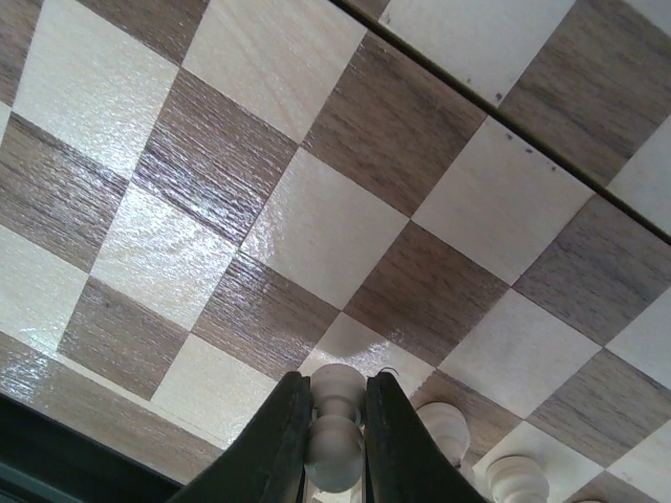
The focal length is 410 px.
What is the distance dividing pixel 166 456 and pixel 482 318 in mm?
107

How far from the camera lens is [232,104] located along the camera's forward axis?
91mm

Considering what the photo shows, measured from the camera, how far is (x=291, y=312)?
108 millimetres

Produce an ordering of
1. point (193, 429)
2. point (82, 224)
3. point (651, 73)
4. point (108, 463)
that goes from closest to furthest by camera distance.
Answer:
point (651, 73)
point (82, 224)
point (193, 429)
point (108, 463)

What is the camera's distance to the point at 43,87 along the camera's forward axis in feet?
0.30

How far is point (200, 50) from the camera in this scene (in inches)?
3.43

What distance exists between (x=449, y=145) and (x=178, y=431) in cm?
11.4

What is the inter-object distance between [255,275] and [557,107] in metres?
0.08

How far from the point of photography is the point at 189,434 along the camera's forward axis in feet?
0.41

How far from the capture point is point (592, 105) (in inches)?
3.35

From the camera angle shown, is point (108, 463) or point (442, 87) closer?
point (442, 87)

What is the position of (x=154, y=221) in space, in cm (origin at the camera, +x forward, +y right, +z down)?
(10.2, -4.5, -0.7)

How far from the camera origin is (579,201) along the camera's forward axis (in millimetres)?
92

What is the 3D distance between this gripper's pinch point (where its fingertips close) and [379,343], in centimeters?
2.0

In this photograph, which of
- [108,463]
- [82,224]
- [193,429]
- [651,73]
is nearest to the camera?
[651,73]

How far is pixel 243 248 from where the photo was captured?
10.3cm

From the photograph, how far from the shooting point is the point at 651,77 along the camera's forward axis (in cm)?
8.3

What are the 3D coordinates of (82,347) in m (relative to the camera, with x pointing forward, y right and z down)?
(0.118, -0.073, 0.028)

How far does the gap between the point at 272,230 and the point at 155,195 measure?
30 mm

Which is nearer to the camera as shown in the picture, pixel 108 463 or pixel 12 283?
pixel 12 283

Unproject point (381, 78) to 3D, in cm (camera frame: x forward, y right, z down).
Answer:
(8.6, 0.9, -3.6)

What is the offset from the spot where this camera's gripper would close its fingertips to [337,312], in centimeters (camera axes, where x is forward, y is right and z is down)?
(1.2, -0.1, -1.8)

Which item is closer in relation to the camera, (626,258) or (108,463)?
(626,258)

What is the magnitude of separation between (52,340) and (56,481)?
10.6 centimetres

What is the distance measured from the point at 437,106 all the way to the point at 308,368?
0.07 meters

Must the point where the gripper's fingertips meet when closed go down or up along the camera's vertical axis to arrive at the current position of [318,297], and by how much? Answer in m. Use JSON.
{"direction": "up", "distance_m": 0.022}

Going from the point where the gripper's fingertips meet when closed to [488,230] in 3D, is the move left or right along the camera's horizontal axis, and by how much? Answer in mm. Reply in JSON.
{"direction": "right", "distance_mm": 35}
